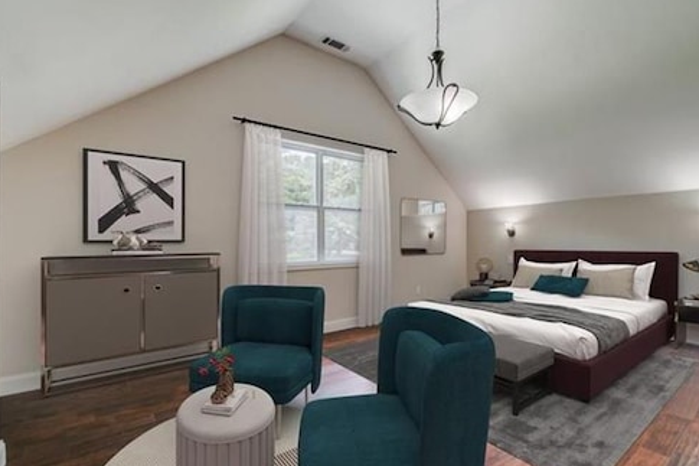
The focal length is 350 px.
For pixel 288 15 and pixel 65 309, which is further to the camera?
pixel 288 15

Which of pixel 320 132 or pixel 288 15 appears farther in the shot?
pixel 320 132

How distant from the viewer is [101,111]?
3174 mm

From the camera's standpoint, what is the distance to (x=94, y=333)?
2719 mm

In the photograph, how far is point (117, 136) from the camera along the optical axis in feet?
10.6

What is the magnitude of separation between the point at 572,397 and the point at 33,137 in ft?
15.5

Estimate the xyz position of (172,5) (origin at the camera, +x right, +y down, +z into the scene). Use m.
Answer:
(-1.05, -1.35, 2.14)

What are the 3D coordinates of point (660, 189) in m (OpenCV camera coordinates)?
(3.84, -0.52, 4.24)

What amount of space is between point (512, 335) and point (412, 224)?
2751 millimetres

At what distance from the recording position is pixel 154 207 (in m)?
3.34

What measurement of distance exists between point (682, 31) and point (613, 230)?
250cm

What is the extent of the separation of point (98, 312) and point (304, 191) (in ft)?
8.30

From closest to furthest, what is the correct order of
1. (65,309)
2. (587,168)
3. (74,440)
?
1. (74,440)
2. (65,309)
3. (587,168)

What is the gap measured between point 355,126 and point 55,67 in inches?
131

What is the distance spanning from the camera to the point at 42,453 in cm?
192

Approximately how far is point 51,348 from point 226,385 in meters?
2.00

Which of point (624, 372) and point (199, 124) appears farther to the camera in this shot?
point (199, 124)

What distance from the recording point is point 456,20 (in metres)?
3.77

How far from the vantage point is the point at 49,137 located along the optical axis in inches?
117

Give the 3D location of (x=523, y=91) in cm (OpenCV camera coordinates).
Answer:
(201, -162, 403)

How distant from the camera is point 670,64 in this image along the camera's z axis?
10.3 ft

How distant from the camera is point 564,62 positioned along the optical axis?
3576mm

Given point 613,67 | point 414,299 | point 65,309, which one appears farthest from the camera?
point 414,299
